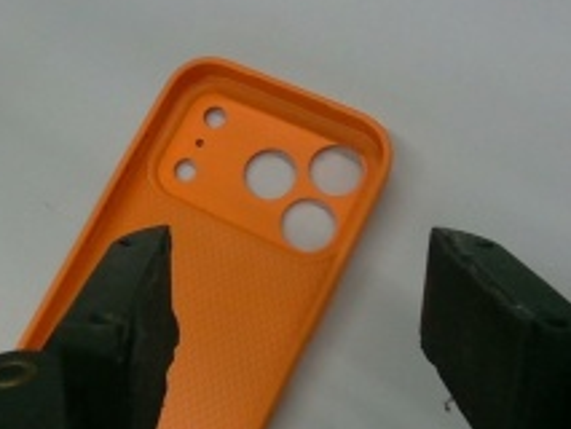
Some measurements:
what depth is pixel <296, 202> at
approximately 18.1 centimeters

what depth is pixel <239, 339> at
approximately 16.9 centimeters

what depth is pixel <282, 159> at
approximately 18.6 centimeters

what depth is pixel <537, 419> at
approximately 6.5 centimeters

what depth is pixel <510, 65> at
approximately 18.9 centimeters

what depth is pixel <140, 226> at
approximately 18.1 centimeters

